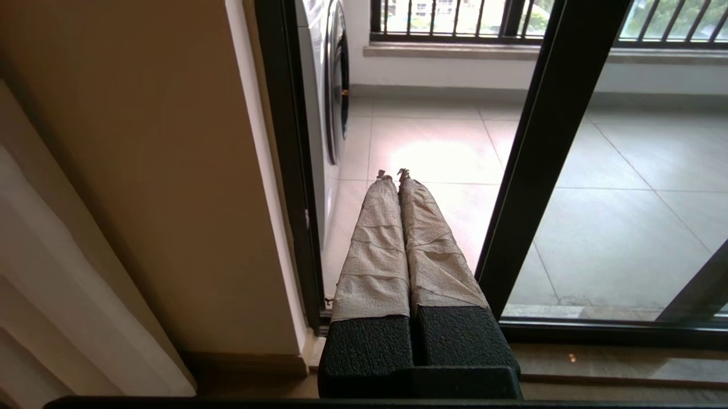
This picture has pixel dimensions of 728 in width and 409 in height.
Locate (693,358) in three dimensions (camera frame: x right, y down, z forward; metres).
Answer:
(0.914, 0.416, 1.019)

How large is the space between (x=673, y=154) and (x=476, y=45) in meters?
1.202

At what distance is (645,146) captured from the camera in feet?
6.349

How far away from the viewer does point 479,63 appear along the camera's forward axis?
223.1 cm

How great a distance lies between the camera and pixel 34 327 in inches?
25.60

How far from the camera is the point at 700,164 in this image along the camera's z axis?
181.5cm

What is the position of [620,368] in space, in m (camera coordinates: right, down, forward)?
(0.706, 0.438, 1.005)

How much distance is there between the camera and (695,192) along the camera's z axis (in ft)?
5.447

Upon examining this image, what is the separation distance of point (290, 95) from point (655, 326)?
117.1 centimetres

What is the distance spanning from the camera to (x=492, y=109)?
2.197 meters

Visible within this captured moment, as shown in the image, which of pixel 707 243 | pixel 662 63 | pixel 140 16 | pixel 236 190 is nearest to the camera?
pixel 140 16

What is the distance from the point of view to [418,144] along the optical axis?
1.965 m

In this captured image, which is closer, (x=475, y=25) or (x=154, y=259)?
(x=154, y=259)

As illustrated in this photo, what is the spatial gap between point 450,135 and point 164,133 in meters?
1.679

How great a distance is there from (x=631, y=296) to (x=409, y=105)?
58.68 inches

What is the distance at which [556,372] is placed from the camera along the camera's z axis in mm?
1004

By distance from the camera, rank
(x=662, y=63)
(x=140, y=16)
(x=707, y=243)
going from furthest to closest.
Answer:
(x=662, y=63) → (x=707, y=243) → (x=140, y=16)

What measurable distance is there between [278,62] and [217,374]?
898 millimetres

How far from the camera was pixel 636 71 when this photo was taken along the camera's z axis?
2.222 meters

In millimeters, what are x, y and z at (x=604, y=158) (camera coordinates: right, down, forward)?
(1225, -253, 1865)

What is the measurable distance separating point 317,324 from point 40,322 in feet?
2.041

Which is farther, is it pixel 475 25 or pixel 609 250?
pixel 475 25

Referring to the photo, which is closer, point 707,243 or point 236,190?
point 236,190
